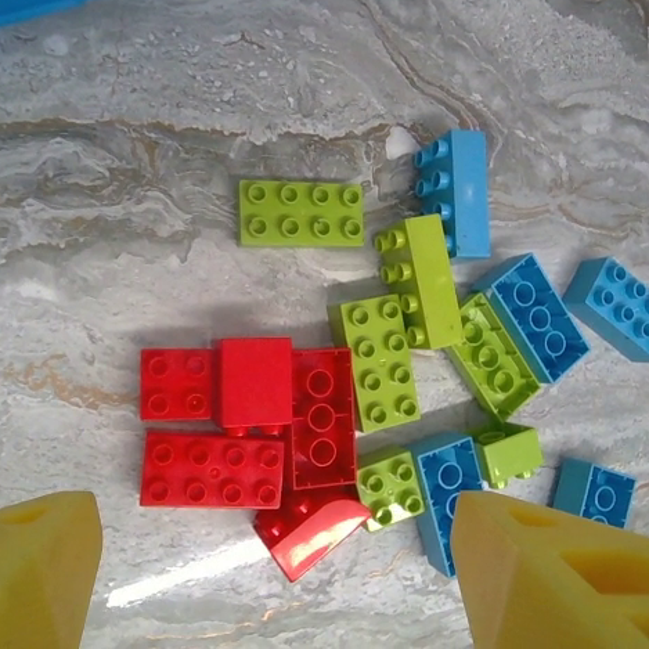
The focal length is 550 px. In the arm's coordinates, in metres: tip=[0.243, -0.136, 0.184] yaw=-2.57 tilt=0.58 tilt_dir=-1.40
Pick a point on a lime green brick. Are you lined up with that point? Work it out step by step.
Lime green brick: at (417, 271)
Where the gripper would land: (192, 425)
Gap right in the image: about 0.105 m
Gap up in the image: about 0.071 m
Image right, in the arm's axes = (cos(yaw), sin(yaw)) = (cos(-2.57), sin(-2.57)) = (-0.841, -0.541)
Image up, in the arm's axes = (-sin(yaw), cos(yaw)) = (0.541, -0.841)
Move = gap right * image right + gap up * image up = 0.105 * (-0.841, -0.541) + 0.071 * (0.541, -0.841) = (-0.050, -0.117) m
Target = tip + move = (0.243, -0.136) + (-0.050, -0.117) = (0.193, -0.253) m
Length of the move = sqrt((-0.050)^2 + (-0.117)^2) = 0.127 m
Lined up (within 0.02 m)? 0.127 >= 0.02, so no
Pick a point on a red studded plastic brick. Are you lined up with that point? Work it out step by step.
Red studded plastic brick: at (213, 469)
Where the gripper would land: (192, 425)
Gap right in the image: about 0.009 m
Gap up in the image: about -0.020 m
Image right, in the arm's axes = (cos(yaw), sin(yaw)) = (cos(-2.57), sin(-2.57)) = (-0.841, -0.541)
Image up, in the arm's axes = (-sin(yaw), cos(yaw)) = (0.541, -0.841)
Move = gap right * image right + gap up * image up = 0.009 * (-0.841, -0.541) + (-0.020) * (0.541, -0.841) = (-0.018, 0.012) m
Target = tip + move = (0.243, -0.136) + (-0.018, 0.012) = (0.225, -0.124) m
Length of the move = sqrt((-0.018)^2 + 0.012^2) = 0.022 m
Lined up (within 0.02 m)? 0.022 >= 0.02, so no
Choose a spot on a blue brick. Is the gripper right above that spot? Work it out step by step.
Blue brick: at (536, 320)
Where the gripper would land: (192, 425)
Gap right in the image: about 0.184 m
Gap up in the image: about 0.049 m
Image right, in the arm's axes = (cos(yaw), sin(yaw)) = (cos(-2.57), sin(-2.57)) = (-0.841, -0.541)
Image up, in the arm's axes = (-sin(yaw), cos(yaw)) = (0.541, -0.841)
Move = gap right * image right + gap up * image up = 0.184 * (-0.841, -0.541) + 0.049 * (0.541, -0.841) = (-0.128, -0.141) m
Target = tip + move = (0.243, -0.136) + (-0.128, -0.141) = (0.115, -0.277) m
Length of the move = sqrt((-0.128)^2 + (-0.141)^2) = 0.190 m
Lined up (within 0.02 m)? 0.190 >= 0.02, so no
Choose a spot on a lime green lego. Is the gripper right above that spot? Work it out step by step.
Lime green lego: at (284, 213)
Where the gripper would land: (192, 425)
Gap right in the image: about 0.044 m
Gap up in the image: about 0.100 m
Image right, in the arm's axes = (cos(yaw), sin(yaw)) = (cos(-2.57), sin(-2.57)) = (-0.841, -0.541)
Image up, in the arm's axes = (-sin(yaw), cos(yaw)) = (0.541, -0.841)
Move = gap right * image right + gap up * image up = 0.044 * (-0.841, -0.541) + 0.100 * (0.541, -0.841) = (0.017, -0.108) m
Target = tip + move = (0.243, -0.136) + (0.017, -0.108) = (0.260, -0.244) m
Length of the move = sqrt(0.017^2 + (-0.108)^2) = 0.109 m
Lined up (within 0.02 m)? 0.109 >= 0.02, so no
